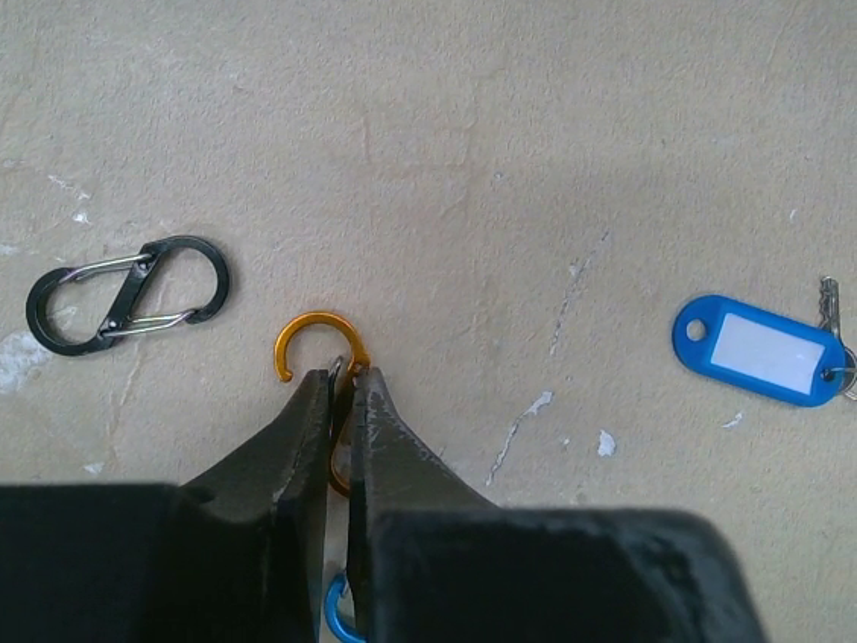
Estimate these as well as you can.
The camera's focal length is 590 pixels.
Query: Sliding the blue key tag near (727,339) straight sideways in the image until it meets the black clip near (119,324), which direction would it travel: left or right? Return JSON.
Result: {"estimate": "left"}
Query: To pan the camera from the black clip near (119,324) toward the blue key tag near (727,339), which way should it not turn, left or right? Return JSON.
Result: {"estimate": "left"}
